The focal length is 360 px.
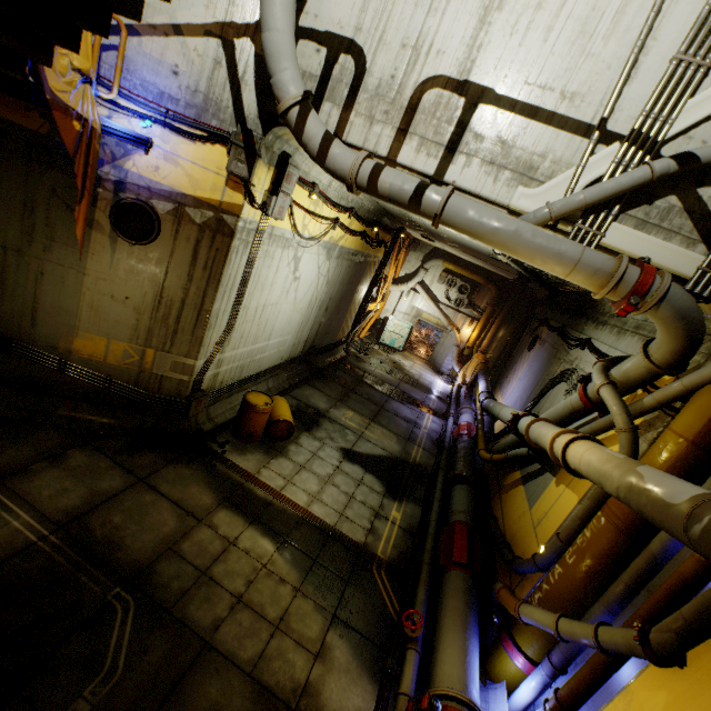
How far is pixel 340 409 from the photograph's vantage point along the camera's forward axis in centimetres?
1328

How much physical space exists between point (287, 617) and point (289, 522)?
1924mm

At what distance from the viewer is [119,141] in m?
6.10

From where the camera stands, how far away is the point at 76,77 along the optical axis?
16.2 ft

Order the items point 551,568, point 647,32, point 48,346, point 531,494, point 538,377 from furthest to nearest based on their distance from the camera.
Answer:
point 538,377 → point 531,494 → point 48,346 → point 551,568 → point 647,32

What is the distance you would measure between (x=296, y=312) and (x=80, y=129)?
7.09 metres

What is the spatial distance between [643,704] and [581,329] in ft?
30.9

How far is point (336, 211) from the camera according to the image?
35.0ft

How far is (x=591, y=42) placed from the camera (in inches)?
189

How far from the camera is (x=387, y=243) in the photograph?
57.8ft

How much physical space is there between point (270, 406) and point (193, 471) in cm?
231

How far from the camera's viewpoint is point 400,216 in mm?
13398

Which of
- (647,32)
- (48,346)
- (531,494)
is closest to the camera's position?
(647,32)

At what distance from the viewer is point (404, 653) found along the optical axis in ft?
19.5

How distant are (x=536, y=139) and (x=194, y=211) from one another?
5.95m

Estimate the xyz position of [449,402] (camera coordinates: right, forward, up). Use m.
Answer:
(4.99, 18.89, -2.51)

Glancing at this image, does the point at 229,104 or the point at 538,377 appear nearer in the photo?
the point at 229,104

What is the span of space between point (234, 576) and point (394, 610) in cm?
310

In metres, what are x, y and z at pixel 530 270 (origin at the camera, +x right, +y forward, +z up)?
(5.24, 10.65, 2.55)

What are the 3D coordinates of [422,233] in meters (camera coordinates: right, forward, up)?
(3.25, 17.19, 5.88)

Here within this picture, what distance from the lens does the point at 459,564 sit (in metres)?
7.48

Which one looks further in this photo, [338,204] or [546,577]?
[338,204]
